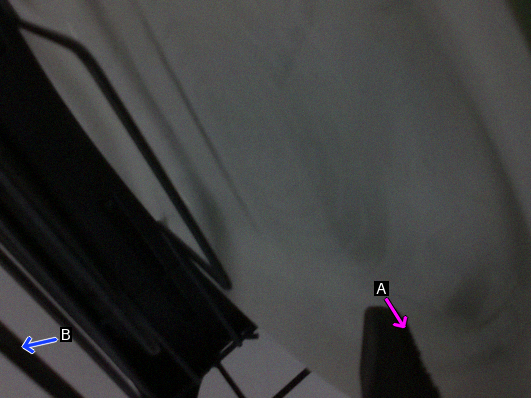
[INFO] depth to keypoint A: 4.0 inches
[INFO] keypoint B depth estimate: 10.1 inches
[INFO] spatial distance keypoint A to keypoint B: 8.6 inches
